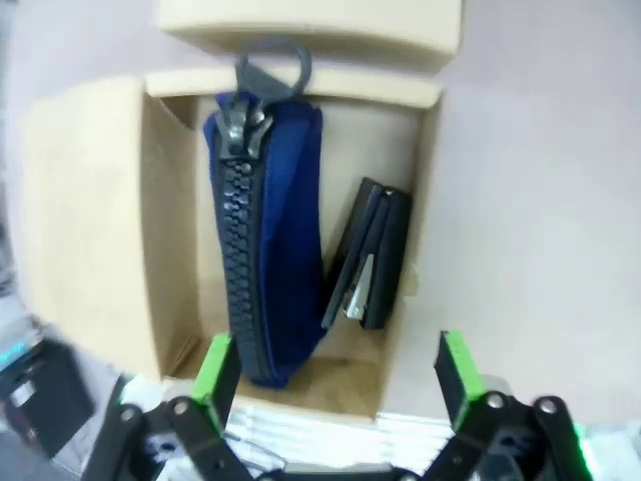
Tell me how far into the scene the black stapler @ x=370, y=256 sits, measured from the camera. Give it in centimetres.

About 28.0 centimetres

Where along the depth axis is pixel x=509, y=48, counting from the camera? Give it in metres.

About 0.234 metres

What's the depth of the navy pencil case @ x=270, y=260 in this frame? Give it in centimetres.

About 21.6 centimetres

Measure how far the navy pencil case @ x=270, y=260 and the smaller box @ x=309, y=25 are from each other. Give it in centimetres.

About 13.8 centimetres

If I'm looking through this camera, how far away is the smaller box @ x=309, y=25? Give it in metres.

About 0.174 metres

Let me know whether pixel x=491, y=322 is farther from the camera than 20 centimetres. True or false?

True

